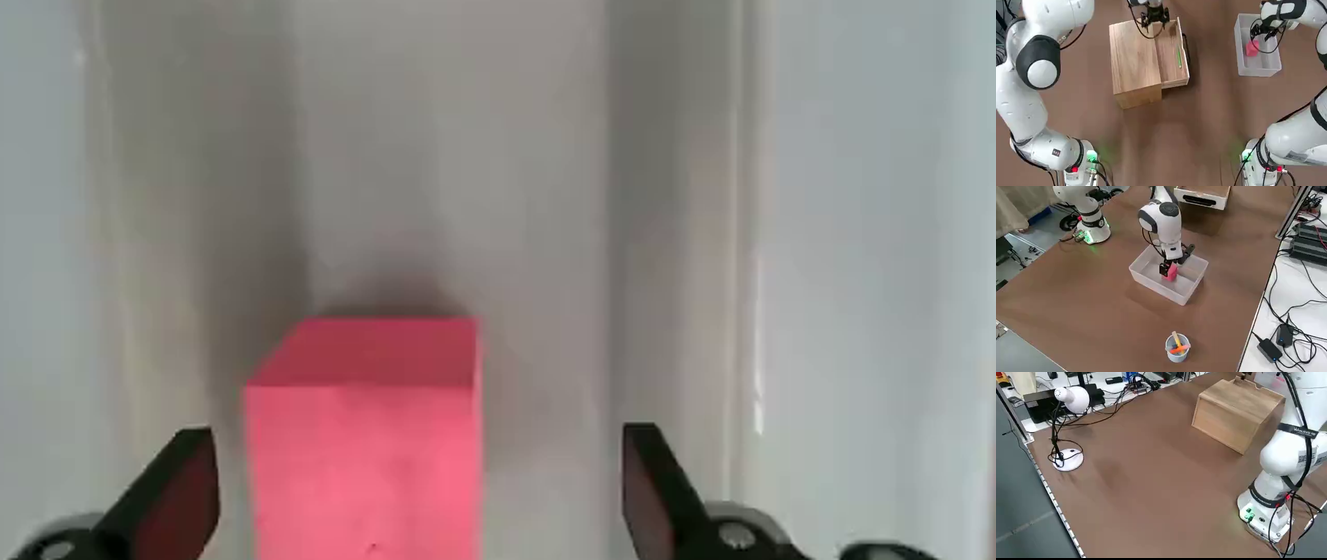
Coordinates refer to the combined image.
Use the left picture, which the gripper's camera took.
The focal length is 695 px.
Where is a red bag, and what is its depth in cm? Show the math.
Pixel: (367, 451)
Edges: (249, 458), (480, 458)
Size in pixels = 480 - 249 = 231 px
Actual size: about 5.8 cm
Distance from the camera = focal length * actual size / size in pixels = 695 * 5.8 / 231 = 17.5 cm
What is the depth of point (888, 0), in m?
0.16
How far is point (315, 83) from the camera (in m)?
0.23
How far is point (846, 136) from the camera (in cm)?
17.5
